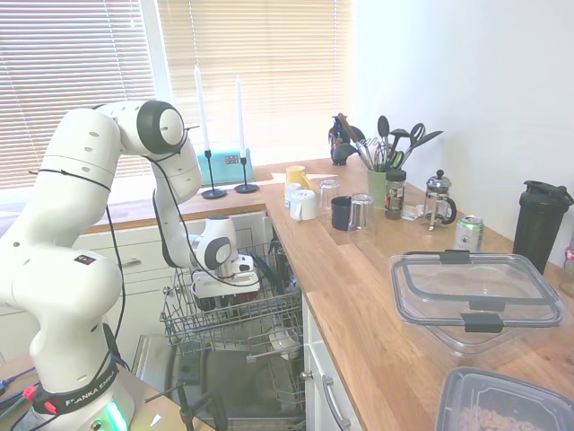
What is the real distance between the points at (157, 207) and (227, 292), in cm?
35.6
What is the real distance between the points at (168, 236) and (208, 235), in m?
0.11
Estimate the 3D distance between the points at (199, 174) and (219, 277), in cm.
36.2
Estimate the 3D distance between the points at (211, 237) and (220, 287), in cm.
21.0
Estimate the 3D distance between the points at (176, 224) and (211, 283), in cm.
23.0
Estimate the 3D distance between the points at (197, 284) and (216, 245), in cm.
20.3
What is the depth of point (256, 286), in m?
1.10
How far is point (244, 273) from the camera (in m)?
1.07
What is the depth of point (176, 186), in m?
0.82
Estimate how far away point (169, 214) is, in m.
0.92
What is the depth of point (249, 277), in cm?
108.9
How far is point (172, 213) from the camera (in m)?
0.93
